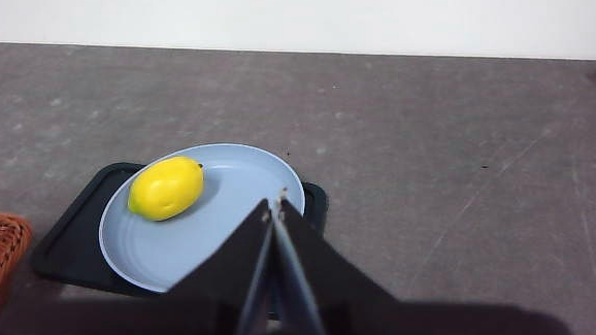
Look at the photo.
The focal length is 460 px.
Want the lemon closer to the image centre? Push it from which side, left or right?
Left
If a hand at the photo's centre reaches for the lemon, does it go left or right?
Left
